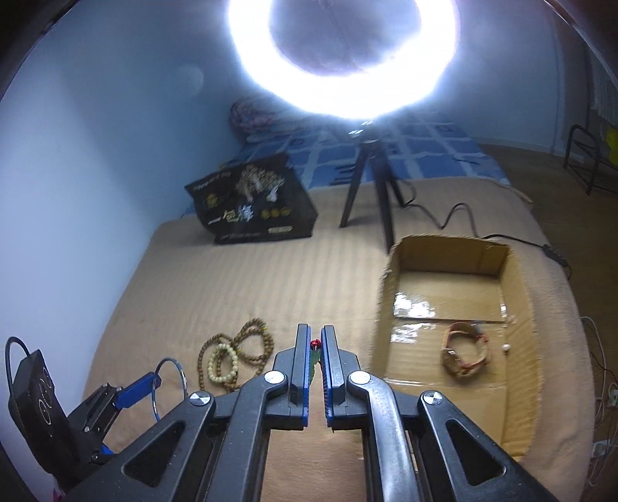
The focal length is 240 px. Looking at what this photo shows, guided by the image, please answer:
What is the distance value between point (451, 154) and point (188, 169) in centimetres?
89.4

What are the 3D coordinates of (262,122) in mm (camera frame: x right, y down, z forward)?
(-225, -677, 934)

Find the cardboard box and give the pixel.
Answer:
(518, 386)

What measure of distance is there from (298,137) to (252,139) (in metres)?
0.27

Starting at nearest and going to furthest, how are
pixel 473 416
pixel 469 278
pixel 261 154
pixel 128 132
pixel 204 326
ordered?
pixel 473 416 < pixel 469 278 < pixel 204 326 < pixel 128 132 < pixel 261 154

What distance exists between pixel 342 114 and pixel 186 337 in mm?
418

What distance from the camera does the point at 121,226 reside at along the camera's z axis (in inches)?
20.06

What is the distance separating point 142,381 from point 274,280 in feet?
0.85

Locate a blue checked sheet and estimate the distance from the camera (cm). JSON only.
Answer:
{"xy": [425, 155], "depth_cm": 56.7}

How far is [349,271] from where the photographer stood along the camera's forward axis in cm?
35.9

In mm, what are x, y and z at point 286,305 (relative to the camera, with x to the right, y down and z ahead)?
(-37, 55, 349)

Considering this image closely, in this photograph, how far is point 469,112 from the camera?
104.9 cm

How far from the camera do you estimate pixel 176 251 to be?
54.4cm

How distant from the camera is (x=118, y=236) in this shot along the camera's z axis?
50.3 cm

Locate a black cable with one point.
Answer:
(474, 223)

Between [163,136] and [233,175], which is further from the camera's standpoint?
[163,136]

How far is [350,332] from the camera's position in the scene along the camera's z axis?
0.29 meters

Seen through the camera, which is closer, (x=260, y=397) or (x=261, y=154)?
(x=260, y=397)

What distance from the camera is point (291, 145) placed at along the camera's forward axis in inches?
33.99

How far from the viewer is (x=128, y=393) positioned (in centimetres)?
15.3
